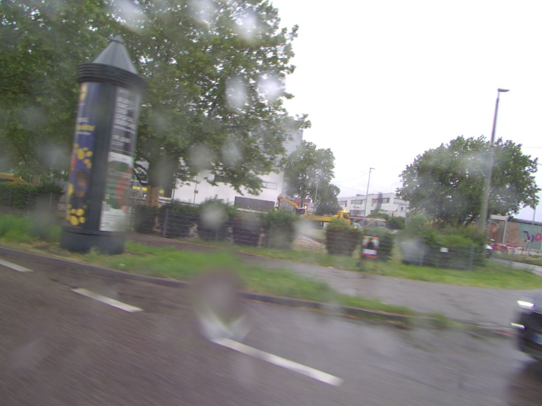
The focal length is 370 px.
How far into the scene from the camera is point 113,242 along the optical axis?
353 inches

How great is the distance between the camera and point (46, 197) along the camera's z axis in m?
22.8

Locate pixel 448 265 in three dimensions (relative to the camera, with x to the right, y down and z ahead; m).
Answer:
(8.91, 3.06, 18.99)

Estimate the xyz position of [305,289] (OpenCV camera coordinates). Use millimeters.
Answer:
(696, 1695, 7521)

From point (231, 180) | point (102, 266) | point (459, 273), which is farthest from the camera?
point (231, 180)

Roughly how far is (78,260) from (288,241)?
11532 mm

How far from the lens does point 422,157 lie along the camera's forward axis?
73944 mm

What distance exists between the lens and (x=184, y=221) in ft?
57.4

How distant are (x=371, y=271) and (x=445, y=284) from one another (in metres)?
2.47

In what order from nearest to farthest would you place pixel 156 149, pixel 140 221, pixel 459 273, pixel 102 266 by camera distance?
pixel 102 266, pixel 156 149, pixel 459 273, pixel 140 221

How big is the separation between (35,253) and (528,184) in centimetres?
8480

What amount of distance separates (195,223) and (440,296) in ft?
37.4

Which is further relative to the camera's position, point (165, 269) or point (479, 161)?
point (479, 161)

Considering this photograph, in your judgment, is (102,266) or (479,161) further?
(479,161)

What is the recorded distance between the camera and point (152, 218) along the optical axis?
18.5 meters

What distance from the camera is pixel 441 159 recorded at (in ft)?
249

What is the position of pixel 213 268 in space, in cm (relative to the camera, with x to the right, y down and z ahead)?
(-137, 148, 865)

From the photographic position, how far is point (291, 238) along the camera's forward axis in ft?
61.0

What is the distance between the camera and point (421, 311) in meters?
8.00

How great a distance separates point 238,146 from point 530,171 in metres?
71.6

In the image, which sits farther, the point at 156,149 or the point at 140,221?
the point at 140,221

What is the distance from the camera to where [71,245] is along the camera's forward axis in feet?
28.2

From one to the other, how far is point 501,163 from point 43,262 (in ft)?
253
